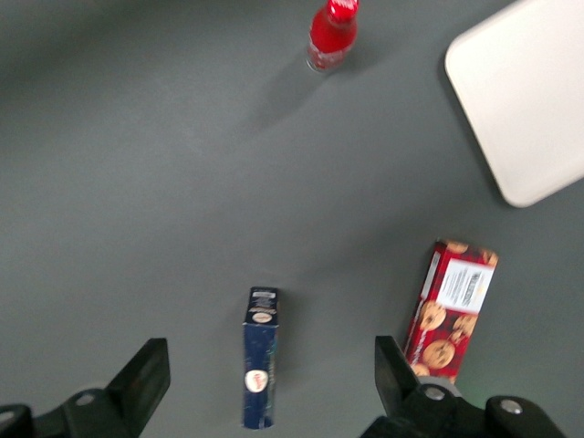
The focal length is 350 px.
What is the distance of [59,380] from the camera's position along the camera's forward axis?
1.850 ft

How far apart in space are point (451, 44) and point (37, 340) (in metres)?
0.745

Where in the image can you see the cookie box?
(259, 357)

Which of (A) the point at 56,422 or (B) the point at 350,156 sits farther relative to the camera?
(B) the point at 350,156

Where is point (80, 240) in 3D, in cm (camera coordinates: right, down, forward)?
(-31.5, 2.4, 51.9)

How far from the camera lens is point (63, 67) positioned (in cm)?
48.0

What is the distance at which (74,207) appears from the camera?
0.510m

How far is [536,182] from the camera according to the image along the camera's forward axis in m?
0.498

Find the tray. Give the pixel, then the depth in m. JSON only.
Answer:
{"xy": [529, 90], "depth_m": 0.477}

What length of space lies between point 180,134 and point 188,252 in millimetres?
169

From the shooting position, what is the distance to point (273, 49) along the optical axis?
47.3 centimetres

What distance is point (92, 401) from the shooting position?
0.103 m

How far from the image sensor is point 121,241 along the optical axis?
1.700ft

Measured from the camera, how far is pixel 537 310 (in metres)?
0.536

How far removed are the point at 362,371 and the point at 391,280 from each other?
0.157 metres

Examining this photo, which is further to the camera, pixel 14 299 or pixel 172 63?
pixel 14 299

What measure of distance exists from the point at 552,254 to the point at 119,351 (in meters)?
0.674

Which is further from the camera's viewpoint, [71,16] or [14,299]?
[14,299]

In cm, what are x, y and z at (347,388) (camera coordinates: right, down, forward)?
(8.5, 26.4, 56.7)
